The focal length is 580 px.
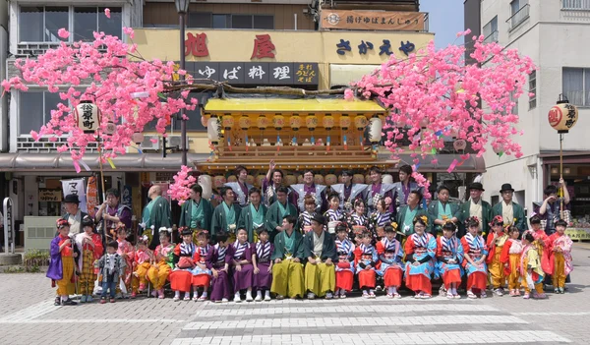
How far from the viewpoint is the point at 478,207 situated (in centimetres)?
1031

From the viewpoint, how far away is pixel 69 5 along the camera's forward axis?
64.6ft

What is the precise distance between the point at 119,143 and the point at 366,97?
18.1 ft

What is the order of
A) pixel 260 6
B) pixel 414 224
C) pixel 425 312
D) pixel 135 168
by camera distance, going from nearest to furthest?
pixel 425 312, pixel 414 224, pixel 135 168, pixel 260 6

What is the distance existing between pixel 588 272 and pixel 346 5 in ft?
43.4

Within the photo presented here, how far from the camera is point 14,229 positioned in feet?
58.2

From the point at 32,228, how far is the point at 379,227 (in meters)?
9.72

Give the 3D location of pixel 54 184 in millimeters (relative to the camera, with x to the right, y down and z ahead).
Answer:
(-8506, 417, 20344)

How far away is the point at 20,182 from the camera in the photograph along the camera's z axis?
20156 millimetres

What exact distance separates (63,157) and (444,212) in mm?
13355

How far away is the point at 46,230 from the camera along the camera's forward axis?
15.0 m

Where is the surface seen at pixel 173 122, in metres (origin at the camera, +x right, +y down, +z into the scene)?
(-4.21, -1.74, 19.94)

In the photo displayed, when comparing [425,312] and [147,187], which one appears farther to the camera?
[147,187]

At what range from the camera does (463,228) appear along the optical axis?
10289 mm

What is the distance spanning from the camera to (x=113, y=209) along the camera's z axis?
10.2 metres

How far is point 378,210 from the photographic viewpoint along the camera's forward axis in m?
10.3

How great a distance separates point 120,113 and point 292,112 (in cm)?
355

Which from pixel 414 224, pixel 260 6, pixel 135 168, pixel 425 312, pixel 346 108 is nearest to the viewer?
pixel 425 312

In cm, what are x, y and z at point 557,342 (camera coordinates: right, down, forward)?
(297, 193, 653)

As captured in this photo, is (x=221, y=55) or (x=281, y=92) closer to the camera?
(x=281, y=92)

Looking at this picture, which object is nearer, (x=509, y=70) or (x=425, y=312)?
(x=425, y=312)

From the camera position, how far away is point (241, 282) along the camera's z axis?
9.38m

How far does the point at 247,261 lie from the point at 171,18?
16145mm
